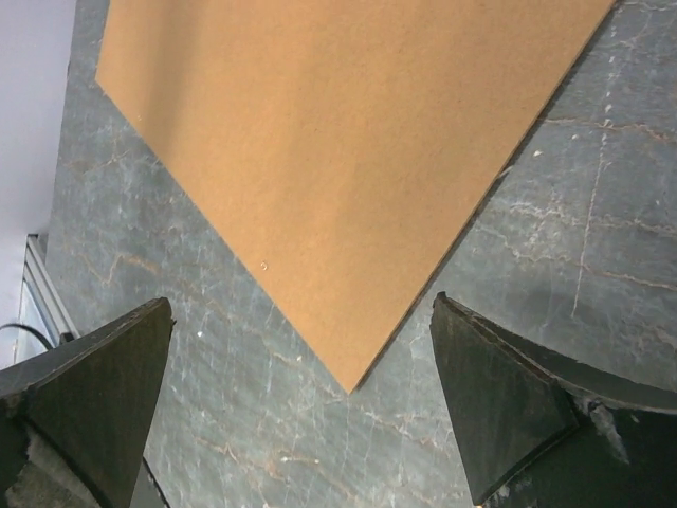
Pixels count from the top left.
Is the surface at (643, 167) less than 20 centimeters out from the lens? Yes or no?

yes

Is the surface at (180, 392) less than 70 centimeters out from the lens? Yes or no?

yes

Is the surface at (305, 113) less than 10 centimeters out from the lens? Yes or no?

no

Is the surface at (495, 59) less than 10 centimeters out from the lens? Yes or no?

no

Is the surface at (126, 250) less than 66 centimeters out from the lens? Yes or no?

yes

Is the surface at (349, 236) less than 50 centimeters out from the lens? Yes or no?

yes

Between the surface at (305, 113) and the surface at (495, 59), what's the distance? A rough figure will do. Reply in plain English.

The estimated distance from the surface at (495, 59) to the surface at (305, 113) is 10 centimeters.

What's the depth to the surface at (327, 348)? A rough figure will do. Reply in plain English.

From the viewpoint of this photo, the surface at (327, 348) is 24 centimeters away.

